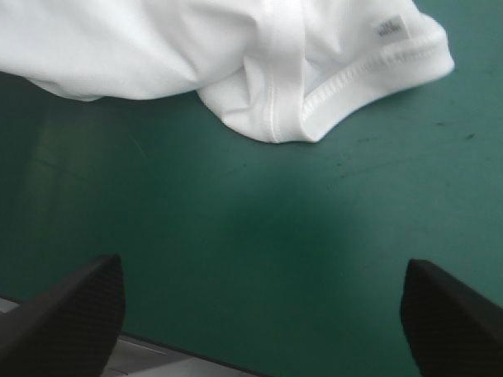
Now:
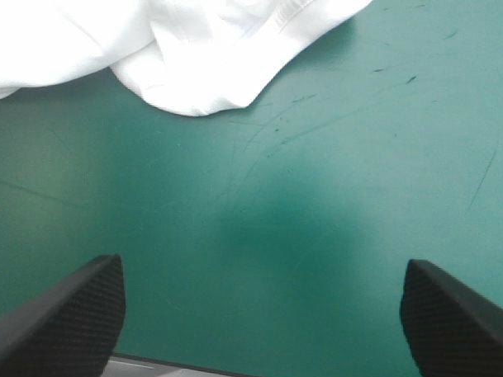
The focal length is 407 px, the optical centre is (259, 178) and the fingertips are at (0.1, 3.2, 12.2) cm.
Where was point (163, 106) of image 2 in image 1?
[239, 130]
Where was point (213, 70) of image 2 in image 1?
[292, 105]
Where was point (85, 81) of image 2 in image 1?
[170, 99]
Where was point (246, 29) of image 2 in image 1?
[324, 70]
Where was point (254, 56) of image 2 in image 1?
[331, 97]
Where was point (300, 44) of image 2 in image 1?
[376, 93]
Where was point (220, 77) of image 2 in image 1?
[298, 111]
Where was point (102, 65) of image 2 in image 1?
[192, 88]
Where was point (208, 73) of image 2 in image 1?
[287, 107]
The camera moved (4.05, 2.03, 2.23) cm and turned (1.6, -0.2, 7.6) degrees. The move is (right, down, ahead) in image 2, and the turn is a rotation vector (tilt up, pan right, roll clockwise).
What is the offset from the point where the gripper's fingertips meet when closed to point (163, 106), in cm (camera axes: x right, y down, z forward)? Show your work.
Same point in image 1: (239, 130)
Lens distortion: small
Without the rotation = (239, 130) rotated by (-1.6, 0.2, -7.6) degrees = (235, 144)
Parallax in x = 235 - 163 = 72 px
Pixels from centre = 235 - 259 = -24 px
Depth = (focal length * move right - pixels from centre * move ahead) / parallax = (407 * 4.05 - (-24) * 2.23) / 72 = (1648.35 - (-53.52)) / 72 = 1701.87 / 72 = 23.6 cm
Right of the camera = (x - centre x) * depth / focal length = (163 - 259) * 23.6 / 407 = -5.6 cm
Down from the camera = (y - centre y) * depth / focal length = (106 - 178) * 23.6 / 407 = -4.2 cm
Offset = (right, down, depth) - fingertips = (-5.6, -4.2, 23.6) - (0.1, 3.2, 12.2) = (-5.7, -7.4, 11.4) cm
Between the fingers? no
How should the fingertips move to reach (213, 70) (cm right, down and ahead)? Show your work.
Same point in image 1: (292, 105)
Lens distortion: small
Without the rotation = (292, 105) rotated by (-1.6, 0.2, -7.6) degrees = (284, 113)
Parallax in x = 284 - 213 = 71 px
Pixels from centre = 284 - 259 = 25 px
Depth = (focal length * move right - pixels from centre * move ahead) / parallax = (407 * 4.05 - 25 * 2.23) / 71 = (1648.35 - 55.75) / 71 = 1592.6 / 71 = 22.4 cm
Right of the camera = (x - centre x) * depth / focal length = (213 - 259) * 22.4 / 407 = -2.5 cm
Down from the camera = (y - centre y) * depth / focal length = (70 - 178) * 22.4 / 407 = -5.9 cm
Offset = (right, down, depth) - fingertips = (-2.5, -5.9, 22.4) - (0.1, 3.2, 12.2) = (-2.6, -9.1, 10.2) cm
Between the fingers? no
